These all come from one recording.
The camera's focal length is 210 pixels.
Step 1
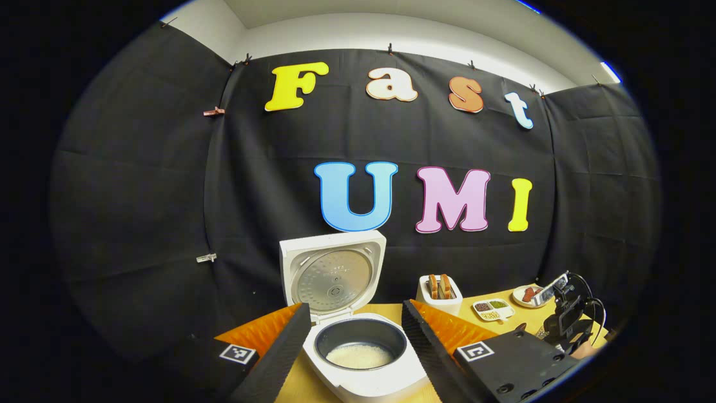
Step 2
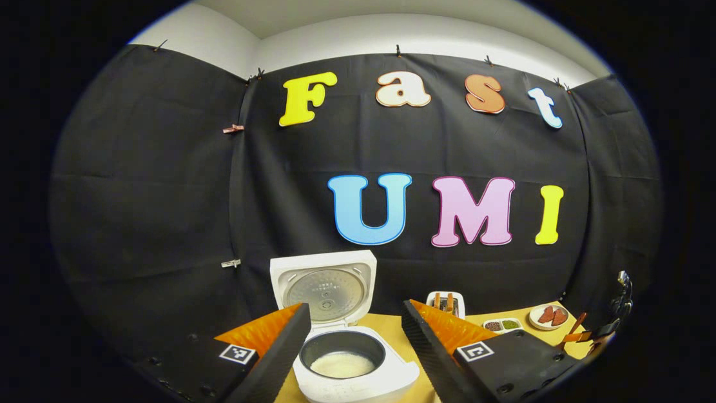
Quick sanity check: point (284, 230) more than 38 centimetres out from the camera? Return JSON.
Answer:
{"result": true}
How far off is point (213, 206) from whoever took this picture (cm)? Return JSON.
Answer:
{"result_cm": 76.7}
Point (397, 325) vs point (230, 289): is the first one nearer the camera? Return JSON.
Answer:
{"result": true}
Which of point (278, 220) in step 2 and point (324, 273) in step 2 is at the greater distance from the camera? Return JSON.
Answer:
{"result": "point (278, 220) in step 2"}
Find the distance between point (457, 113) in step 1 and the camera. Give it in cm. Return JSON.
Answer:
{"result_cm": 81.8}
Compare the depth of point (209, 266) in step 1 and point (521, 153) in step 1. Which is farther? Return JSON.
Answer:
{"result": "point (521, 153) in step 1"}
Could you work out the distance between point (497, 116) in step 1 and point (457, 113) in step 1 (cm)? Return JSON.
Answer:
{"result_cm": 27.0}
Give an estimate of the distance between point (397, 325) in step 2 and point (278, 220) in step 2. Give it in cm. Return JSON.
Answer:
{"result_cm": 69.9}
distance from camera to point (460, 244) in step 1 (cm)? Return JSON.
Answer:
{"result_cm": 81.7}
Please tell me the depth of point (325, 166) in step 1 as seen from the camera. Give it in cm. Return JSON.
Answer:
{"result_cm": 78.8}
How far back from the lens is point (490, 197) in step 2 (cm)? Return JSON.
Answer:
{"result_cm": 70.9}
